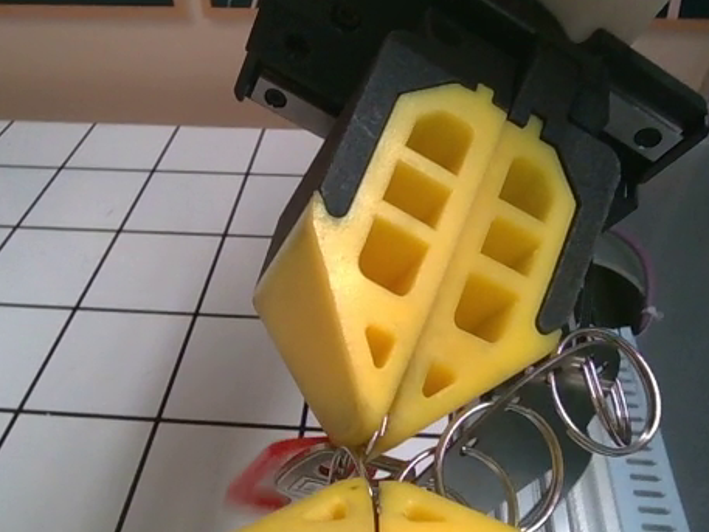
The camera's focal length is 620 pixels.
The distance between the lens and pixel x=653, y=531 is 13.9in.
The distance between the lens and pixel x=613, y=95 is 5.4in.
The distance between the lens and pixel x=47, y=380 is 17.4in.
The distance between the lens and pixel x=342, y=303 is 3.8in.
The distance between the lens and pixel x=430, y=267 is 4.0in.
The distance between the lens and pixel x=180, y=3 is 27.2in.
